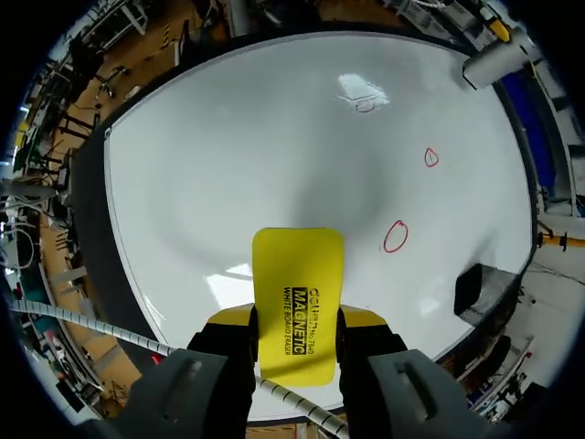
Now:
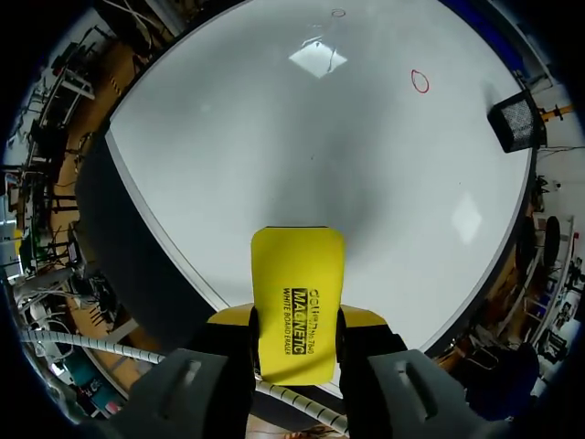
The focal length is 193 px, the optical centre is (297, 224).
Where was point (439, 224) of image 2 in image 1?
hidden
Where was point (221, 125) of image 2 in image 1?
[184, 221]
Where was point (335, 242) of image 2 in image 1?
moved
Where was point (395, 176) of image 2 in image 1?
hidden
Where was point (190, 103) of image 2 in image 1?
[167, 176]
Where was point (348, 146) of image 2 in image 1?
hidden
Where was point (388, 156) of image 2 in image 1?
hidden
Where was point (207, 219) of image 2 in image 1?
[160, 285]
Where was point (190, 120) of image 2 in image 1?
[163, 196]
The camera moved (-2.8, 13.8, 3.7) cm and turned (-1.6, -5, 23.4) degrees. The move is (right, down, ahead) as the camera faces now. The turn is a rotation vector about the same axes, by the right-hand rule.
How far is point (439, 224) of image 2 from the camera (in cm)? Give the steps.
In image 1: hidden, so can't triangulate
Depth ≈ 16.7 cm
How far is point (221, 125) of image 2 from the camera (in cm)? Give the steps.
In image 1: (184, 221)
Lens distortion: too large to triangulate
Depth ≈ 16.5 cm
